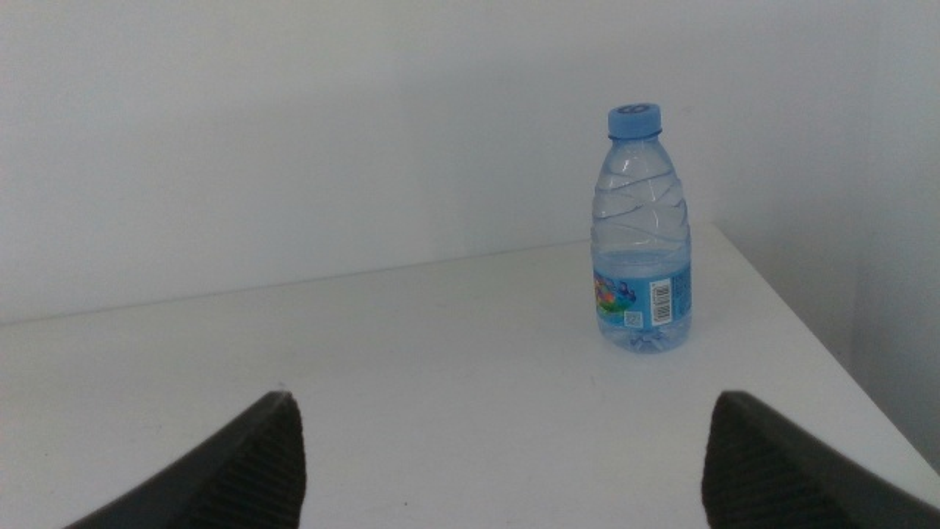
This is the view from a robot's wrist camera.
How much is the width of the bottle?
=> 6.0 cm
Next: overall length of the bottle.
=> 16.3 cm
What's the range from the camera to the bottle?
=> 41.6 cm
